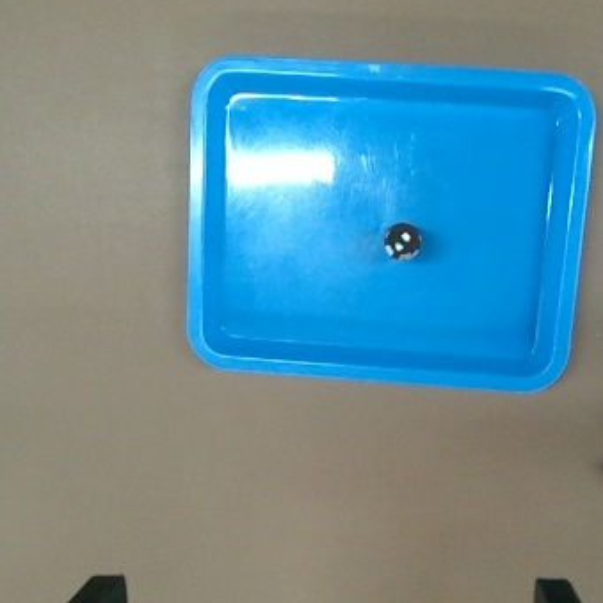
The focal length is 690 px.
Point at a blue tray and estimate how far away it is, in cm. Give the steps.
Pixel: (322, 160)
Edge pixels: (190, 210), (583, 235)
Apparent size = sqrt((583 - 190)**2 + (235 - 210)**2) = 394 px
True size ~ 33.6 cm
Distance from the camera = focal length * true size / apparent size = 690 * 33.6 / 394 = 58.8 cm
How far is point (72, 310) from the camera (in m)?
0.640
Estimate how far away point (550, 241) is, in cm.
59.8
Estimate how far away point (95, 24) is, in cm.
59.1
